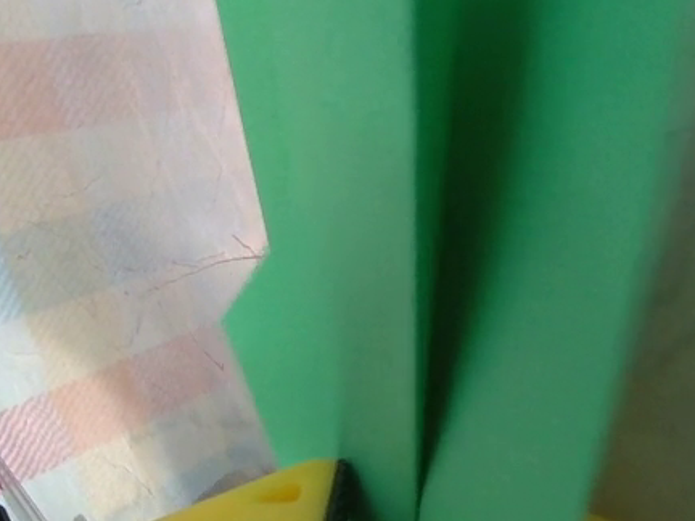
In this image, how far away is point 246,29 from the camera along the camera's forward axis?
97 mm

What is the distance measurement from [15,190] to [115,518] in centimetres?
15.5

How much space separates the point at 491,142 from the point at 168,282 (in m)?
0.116

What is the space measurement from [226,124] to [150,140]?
0.108 ft

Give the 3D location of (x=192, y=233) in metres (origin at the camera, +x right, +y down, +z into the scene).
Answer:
(-0.034, -0.006, 0.138)

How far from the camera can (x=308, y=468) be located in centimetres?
8.5

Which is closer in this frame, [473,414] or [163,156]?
[473,414]

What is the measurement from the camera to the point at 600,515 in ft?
0.254

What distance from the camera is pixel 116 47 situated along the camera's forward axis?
0.448 ft

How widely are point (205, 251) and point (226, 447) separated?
0.056 meters

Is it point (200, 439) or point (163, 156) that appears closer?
point (163, 156)

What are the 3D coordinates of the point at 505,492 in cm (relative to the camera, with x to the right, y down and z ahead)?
(1.6, 2.3, 6.2)

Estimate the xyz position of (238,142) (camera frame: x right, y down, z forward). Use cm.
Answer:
(-1.9, -2.1, 11.2)

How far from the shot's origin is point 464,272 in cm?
6.2

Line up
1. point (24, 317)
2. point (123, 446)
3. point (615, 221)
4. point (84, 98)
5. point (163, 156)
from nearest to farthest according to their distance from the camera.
point (615, 221), point (163, 156), point (84, 98), point (123, 446), point (24, 317)

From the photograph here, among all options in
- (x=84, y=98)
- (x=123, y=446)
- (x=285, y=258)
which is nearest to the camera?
(x=285, y=258)

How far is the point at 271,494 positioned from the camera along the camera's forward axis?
79 millimetres

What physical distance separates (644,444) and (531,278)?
0.095 ft

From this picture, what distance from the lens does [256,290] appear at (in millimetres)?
123

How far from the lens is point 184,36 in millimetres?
114

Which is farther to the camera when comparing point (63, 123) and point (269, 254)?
point (63, 123)

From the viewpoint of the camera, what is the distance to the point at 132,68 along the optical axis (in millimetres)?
134
